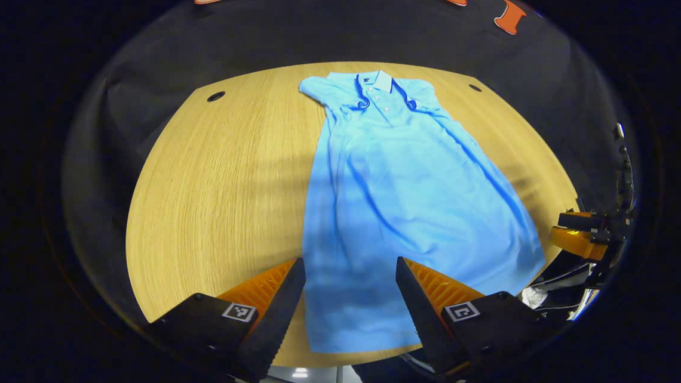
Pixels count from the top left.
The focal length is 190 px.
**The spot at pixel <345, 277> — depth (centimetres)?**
18.5

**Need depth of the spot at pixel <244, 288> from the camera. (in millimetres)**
96

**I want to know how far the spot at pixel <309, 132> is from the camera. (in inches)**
12.0

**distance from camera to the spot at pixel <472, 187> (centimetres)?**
24.3

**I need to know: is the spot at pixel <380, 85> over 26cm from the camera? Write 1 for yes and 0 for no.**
1

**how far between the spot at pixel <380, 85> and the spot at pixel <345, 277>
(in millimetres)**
456

